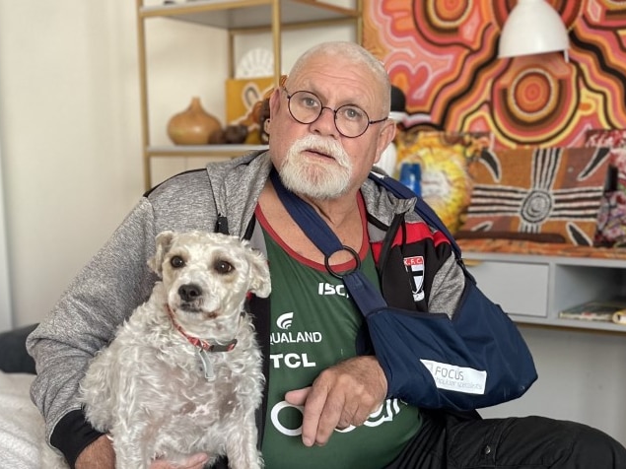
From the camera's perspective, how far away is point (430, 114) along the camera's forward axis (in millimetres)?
2623

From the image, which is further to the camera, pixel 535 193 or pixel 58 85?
pixel 58 85

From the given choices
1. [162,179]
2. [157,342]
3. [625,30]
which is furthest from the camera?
[162,179]

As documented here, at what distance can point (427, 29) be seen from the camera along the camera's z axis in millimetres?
2597

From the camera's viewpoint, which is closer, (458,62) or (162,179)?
(458,62)

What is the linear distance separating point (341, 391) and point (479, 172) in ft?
4.52

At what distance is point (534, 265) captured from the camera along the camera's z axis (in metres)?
2.10

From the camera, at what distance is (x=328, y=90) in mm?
1522

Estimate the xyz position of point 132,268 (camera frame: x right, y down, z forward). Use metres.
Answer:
(-0.34, 0.06, 1.43)

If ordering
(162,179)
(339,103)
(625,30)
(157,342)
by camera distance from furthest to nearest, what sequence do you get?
(162,179)
(625,30)
(339,103)
(157,342)

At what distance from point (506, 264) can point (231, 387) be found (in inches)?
43.2

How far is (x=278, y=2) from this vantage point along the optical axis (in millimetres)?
2374

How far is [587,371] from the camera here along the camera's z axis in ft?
8.34

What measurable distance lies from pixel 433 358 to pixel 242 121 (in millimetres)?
1581

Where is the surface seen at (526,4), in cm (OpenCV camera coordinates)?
(63, -68, 229)

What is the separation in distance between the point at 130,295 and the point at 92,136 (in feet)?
6.16

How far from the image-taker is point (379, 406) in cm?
136

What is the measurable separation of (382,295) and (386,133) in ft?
1.25

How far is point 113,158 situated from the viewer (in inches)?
123

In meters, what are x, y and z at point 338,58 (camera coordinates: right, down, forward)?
(0.05, -0.35, 1.55)

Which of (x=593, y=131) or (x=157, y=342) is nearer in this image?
(x=157, y=342)

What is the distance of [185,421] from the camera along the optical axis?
127 centimetres

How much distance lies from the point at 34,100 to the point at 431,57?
5.56 feet
